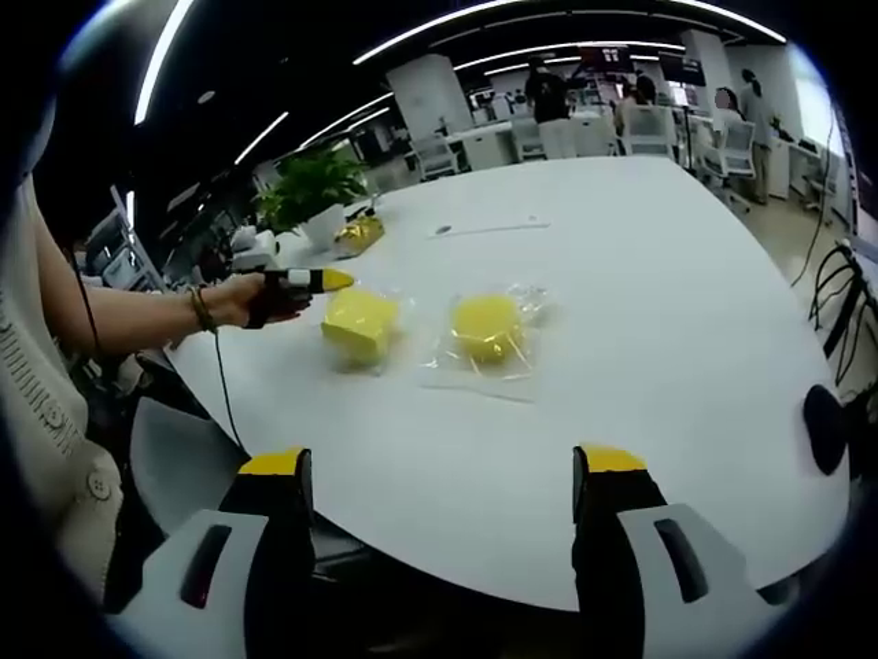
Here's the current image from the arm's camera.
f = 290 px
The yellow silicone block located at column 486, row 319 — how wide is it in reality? About 8 centimeters.
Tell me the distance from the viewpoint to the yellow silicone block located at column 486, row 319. The depth is 32 centimeters.
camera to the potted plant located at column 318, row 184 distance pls The camera is 76 centimeters from the potted plant located at column 318, row 184.
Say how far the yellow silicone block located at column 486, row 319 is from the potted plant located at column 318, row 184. About 74 centimeters, straight-line.
